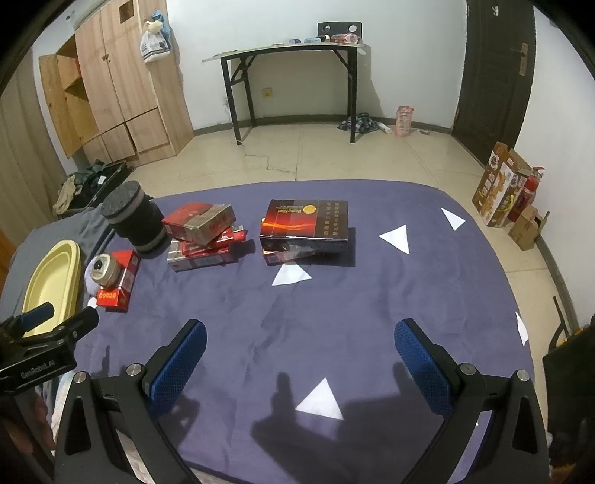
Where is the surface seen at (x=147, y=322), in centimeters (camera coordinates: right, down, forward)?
(-19.4, 9.4, 24.6)

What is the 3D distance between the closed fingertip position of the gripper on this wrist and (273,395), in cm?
11.9

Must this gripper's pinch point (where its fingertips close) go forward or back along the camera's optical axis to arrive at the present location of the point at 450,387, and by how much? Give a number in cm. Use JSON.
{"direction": "back", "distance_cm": 7.2}

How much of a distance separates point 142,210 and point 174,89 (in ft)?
6.17

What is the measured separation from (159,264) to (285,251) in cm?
19.8

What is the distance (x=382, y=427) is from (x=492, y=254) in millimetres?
285

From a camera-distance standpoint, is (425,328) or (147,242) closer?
(425,328)

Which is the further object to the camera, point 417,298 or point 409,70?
point 409,70

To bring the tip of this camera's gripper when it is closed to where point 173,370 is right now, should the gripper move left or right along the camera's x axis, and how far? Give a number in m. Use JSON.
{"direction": "left", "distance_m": 0.050}

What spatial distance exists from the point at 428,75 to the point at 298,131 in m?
1.25

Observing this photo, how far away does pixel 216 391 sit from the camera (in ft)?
0.63

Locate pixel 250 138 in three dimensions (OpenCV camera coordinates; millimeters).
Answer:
(-360, -887, 1657)

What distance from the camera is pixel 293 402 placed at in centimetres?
18.3

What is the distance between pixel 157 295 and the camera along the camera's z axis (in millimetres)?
273

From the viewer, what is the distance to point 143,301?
0.27m

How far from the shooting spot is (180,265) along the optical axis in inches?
11.34

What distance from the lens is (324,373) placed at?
19.9 centimetres

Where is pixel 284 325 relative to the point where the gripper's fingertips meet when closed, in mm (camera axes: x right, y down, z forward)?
(-13, 42, 107)

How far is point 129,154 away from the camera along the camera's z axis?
1.56 m

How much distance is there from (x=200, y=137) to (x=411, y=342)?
2216mm

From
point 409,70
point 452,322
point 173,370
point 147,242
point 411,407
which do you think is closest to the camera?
point 173,370

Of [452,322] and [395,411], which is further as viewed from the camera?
[452,322]

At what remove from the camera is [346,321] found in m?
0.23

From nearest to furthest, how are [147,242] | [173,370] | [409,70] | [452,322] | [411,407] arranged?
[173,370] → [411,407] → [452,322] → [147,242] → [409,70]

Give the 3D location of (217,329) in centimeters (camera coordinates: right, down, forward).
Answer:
(-8.7, 8.8, 23.8)

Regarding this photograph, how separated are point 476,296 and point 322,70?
1909mm

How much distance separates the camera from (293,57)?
1348mm
